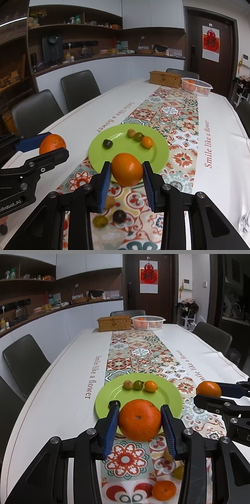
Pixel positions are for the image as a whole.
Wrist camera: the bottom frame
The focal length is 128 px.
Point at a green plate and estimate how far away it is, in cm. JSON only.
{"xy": [168, 398], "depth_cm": 32.7}
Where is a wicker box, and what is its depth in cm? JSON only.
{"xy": [114, 323], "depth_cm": 88.9}
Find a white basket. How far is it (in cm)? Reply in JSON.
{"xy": [148, 322], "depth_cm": 86.5}
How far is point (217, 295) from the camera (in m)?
1.35
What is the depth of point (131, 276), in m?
1.75
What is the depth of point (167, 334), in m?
0.83
